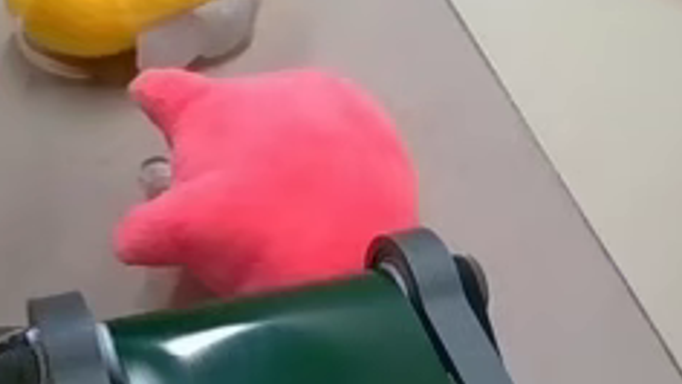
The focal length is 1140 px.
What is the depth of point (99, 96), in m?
0.432
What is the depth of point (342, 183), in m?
0.359
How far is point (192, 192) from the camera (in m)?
0.346
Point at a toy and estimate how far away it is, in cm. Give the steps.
Location: (290, 166)
Endpoints: (171, 181), (414, 181)
Apparent size = 414 - 171 = 243 px
Physical size ~ 8.0 cm
Distance from the camera = focal length * physical size / apparent size = 1140 * 8.0 / 243 = 37.5 cm
